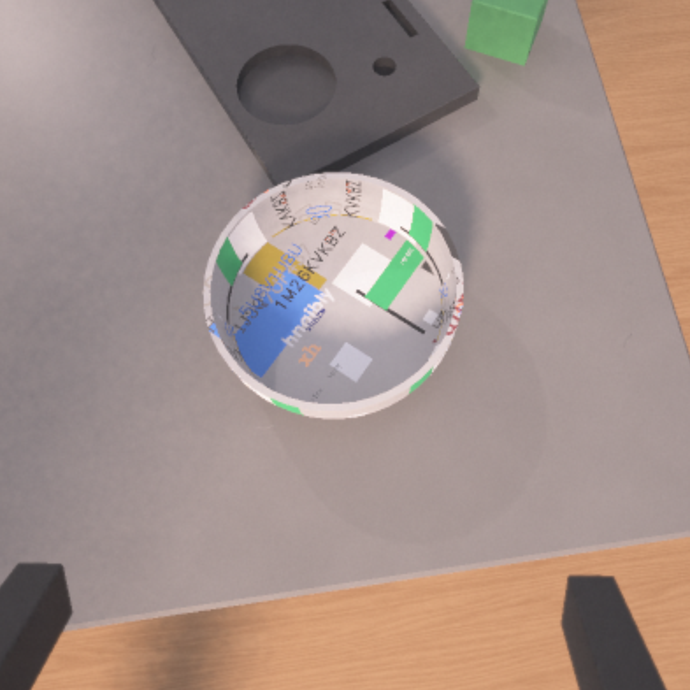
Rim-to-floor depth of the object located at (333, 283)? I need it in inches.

1.1 inches

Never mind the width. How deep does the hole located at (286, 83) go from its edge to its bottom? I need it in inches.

0.3 inches

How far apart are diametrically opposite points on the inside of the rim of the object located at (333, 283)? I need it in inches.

4.0 inches

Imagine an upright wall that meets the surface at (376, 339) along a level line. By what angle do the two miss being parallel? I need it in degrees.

90 degrees

